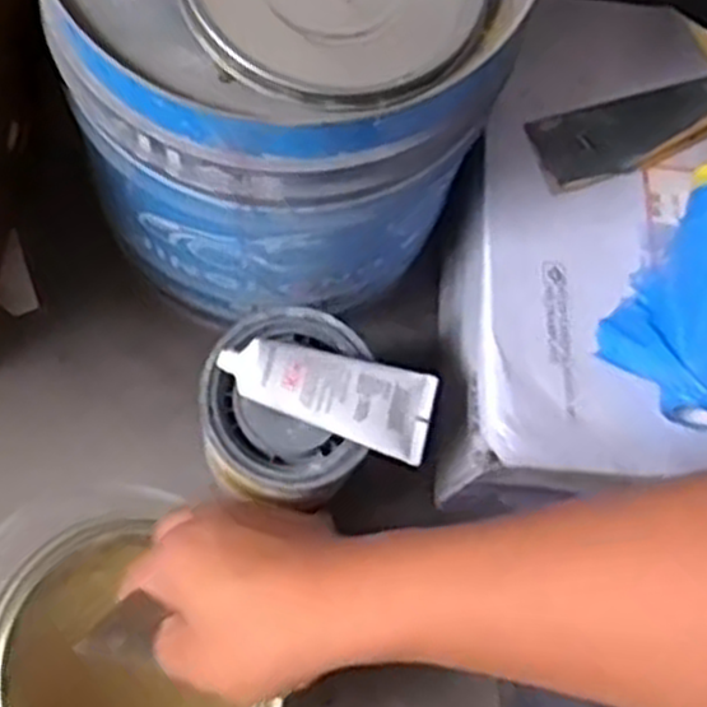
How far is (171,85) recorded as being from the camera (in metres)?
0.433

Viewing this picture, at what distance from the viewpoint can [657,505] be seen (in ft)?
1.191

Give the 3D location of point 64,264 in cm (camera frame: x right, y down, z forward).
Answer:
(-23.1, -7.1, 77.1)

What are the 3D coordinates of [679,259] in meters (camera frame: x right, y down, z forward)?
(0.198, -0.060, 0.615)

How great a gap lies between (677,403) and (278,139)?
0.931 ft

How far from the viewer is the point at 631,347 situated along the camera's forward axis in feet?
1.965

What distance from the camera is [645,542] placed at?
36.0cm

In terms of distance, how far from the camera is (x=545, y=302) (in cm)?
62.3

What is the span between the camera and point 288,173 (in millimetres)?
474

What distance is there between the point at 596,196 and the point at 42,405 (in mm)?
430

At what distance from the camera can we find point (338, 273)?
2.130 ft

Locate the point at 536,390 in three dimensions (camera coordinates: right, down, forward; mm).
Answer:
(108, 19, 607)

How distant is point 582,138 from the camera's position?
655mm

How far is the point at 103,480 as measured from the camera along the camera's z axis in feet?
2.388

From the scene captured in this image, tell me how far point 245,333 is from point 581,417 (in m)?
0.206

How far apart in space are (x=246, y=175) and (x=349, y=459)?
19.9 centimetres
